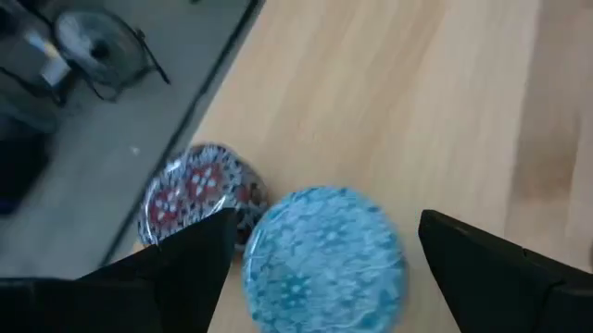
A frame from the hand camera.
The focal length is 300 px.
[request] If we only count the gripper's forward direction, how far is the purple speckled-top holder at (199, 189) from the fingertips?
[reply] 40 mm
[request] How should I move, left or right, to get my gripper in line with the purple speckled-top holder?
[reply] left
